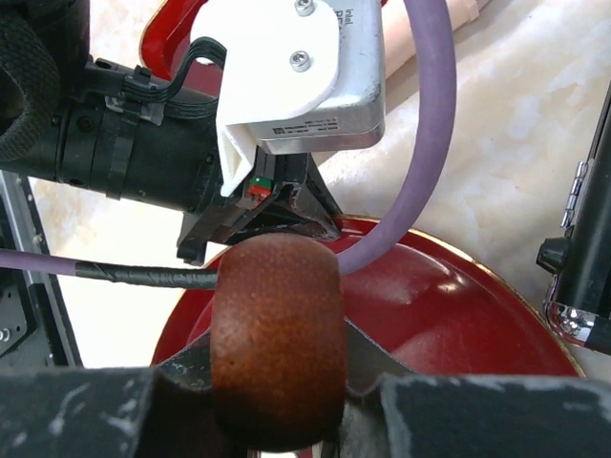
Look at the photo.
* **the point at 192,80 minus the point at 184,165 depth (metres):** 0.18
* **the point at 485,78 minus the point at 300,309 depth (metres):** 0.19
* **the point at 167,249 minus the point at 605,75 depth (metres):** 0.13
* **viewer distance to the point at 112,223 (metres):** 0.39
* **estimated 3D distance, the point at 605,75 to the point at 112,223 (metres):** 0.39
